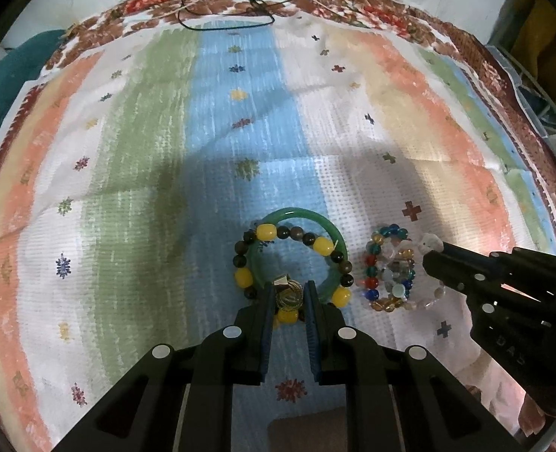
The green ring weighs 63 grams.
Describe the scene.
A black gripper reaches over a cloth with pastel stripes and small star shapes. Beaded bracelets and a green ring lie on the cloth, and a second black gripper comes in from the right. A patterned fabric and a thin black cable are visible at the top.
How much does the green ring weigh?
The green ring weighs 63 grams.
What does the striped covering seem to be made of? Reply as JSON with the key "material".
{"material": "fabric"}
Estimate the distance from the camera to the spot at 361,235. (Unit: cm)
18.0 cm.
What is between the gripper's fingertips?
A small, shiny, silvery bead-like object is between the gripper's fingertips.
